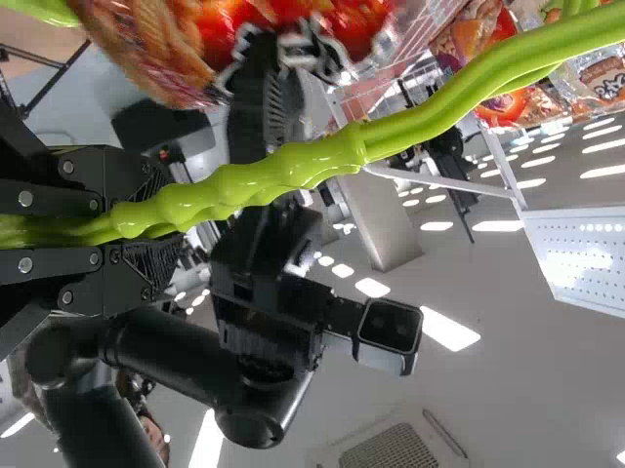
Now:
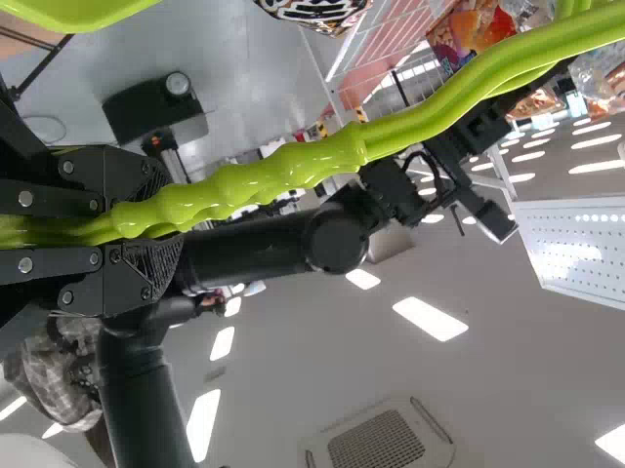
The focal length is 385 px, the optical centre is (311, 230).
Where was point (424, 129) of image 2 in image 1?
moved
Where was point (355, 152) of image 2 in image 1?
moved
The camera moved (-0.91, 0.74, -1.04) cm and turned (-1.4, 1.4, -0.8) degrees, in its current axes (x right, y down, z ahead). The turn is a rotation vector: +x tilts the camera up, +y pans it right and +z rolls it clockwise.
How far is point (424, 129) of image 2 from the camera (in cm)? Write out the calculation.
Match in image 1: it moved, so can't triangulate
Estimated depth ~ 11.7 cm
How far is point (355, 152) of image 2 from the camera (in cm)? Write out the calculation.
Match in image 1: it moved, so can't triangulate
Estimated depth ~ 11.4 cm
